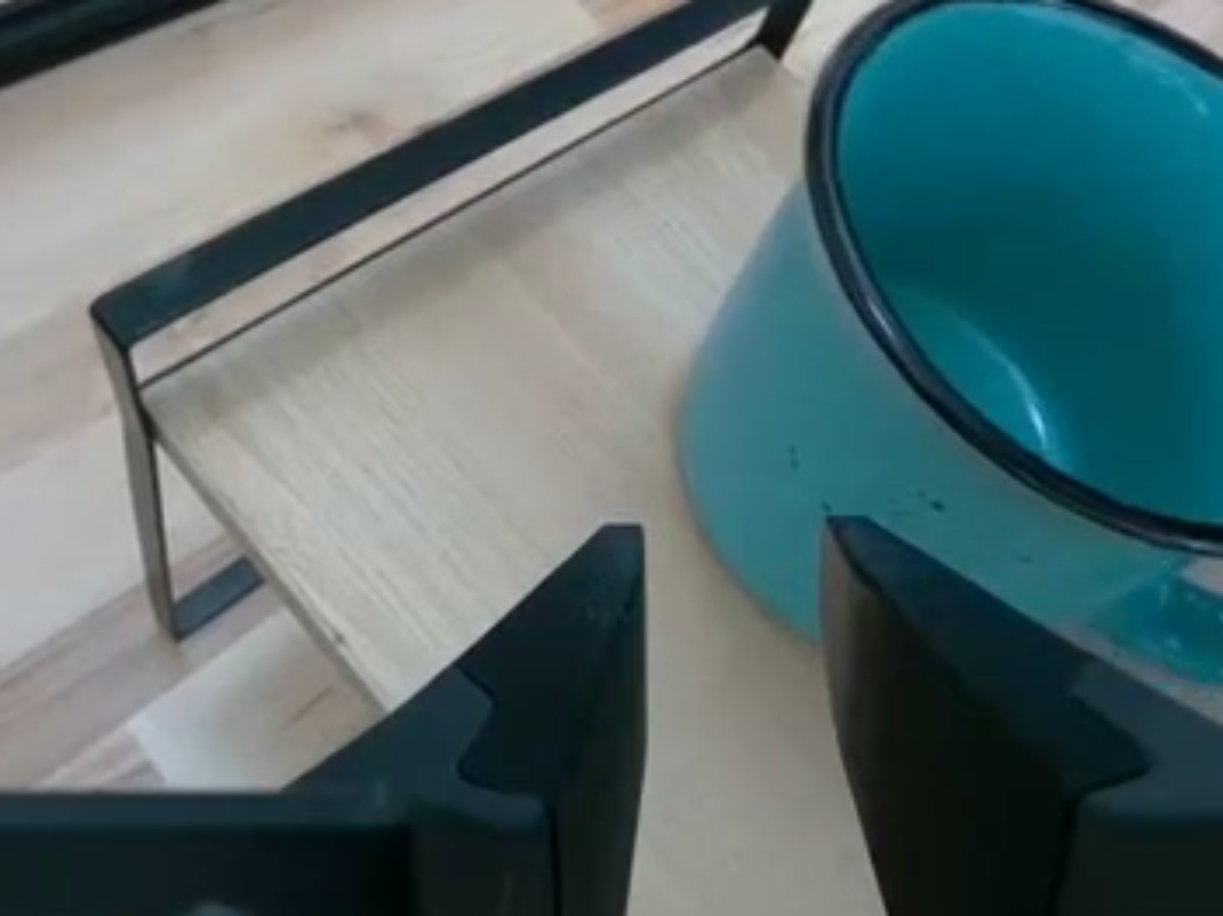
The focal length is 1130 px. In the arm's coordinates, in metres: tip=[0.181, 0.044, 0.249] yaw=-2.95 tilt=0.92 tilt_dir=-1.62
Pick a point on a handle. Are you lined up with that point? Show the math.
Handle: at (1221, 639)
Where the gripper would land, going straight down: (388, 882)
Gap right in the picture ≈ 0.140 m
Gap up in the picture ≈ 0.031 m
Picture right, in the arm's axes = (cos(yaw), sin(yaw)) = (cos(-2.95), sin(-2.95)) = (-0.982, -0.190)
Picture up, in the arm's axes = (-sin(yaw), cos(yaw)) = (0.190, -0.982)
Move = gap right · picture right + gap up · picture up = 0.140 · (-0.982, -0.190) + 0.031 · (0.190, -0.982) = (-0.132, -0.057) m
Target = tip + move = (0.181, 0.044) + (-0.132, -0.057) = (0.049, -0.013) m
Length of the move = √((-0.132)² + (-0.057)²) = 0.144 m
Lined up (within 0.02 m)? 0.144 ≥ 0.02, so no
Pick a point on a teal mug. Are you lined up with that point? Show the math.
Teal mug: at (1043, 360)
Where the gripper would land, going straight down: (388, 882)
Gap right in the picture ≈ 0.119 m
Gap up in the picture ≈ 0.097 m
Picture right, in the arm's axes = (cos(yaw), sin(yaw)) = (cos(-2.95), sin(-2.95)) = (-0.982, -0.190)
Picture up, in the arm's axes = (-sin(yaw), cos(yaw)) = (0.190, -0.982)
Move = gap right · picture right + gap up · picture up = 0.119 · (-0.982, -0.190) + 0.097 · (0.190, -0.982) = (-0.098, -0.118) m
Target = tip + move = (0.181, 0.044) + (-0.098, -0.118) = (0.083, -0.074) m
Length of the move = √((-0.098)² + (-0.118)²) = 0.153 m
Lined up (within 0.02 m)? 0.153 ≥ 0.02, so no
